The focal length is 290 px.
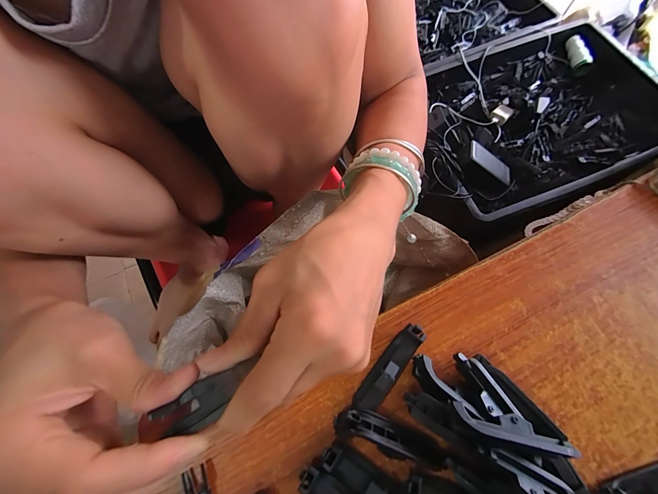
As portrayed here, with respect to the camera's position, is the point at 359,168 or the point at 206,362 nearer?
the point at 206,362

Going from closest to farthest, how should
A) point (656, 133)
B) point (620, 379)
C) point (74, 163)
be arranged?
1. point (74, 163)
2. point (620, 379)
3. point (656, 133)

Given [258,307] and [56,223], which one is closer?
[258,307]

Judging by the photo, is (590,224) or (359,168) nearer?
(359,168)

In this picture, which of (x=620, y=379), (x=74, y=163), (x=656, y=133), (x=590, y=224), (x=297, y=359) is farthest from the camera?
(x=656, y=133)

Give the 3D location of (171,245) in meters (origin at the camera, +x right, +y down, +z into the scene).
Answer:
(-0.166, -0.002, 0.305)

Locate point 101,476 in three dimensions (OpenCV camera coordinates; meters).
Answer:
(-0.086, 0.087, 0.108)

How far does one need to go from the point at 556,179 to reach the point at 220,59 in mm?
752

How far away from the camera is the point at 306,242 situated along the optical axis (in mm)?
146

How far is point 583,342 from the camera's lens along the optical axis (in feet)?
0.704

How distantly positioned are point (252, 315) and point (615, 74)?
41.56 inches

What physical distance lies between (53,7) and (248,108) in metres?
0.105

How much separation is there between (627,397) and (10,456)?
13.58 inches

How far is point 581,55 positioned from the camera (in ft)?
2.445

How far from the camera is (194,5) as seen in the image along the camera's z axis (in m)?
0.132

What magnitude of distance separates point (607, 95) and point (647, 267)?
0.770 m

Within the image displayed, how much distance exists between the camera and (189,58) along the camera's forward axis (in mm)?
160

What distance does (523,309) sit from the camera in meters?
0.225

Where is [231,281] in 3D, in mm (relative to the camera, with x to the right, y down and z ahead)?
(-111, 40, 329)

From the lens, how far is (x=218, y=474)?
0.192 metres

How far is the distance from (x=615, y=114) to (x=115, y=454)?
106.2 cm

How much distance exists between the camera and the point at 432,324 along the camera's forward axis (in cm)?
22.3

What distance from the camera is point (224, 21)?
12.5cm
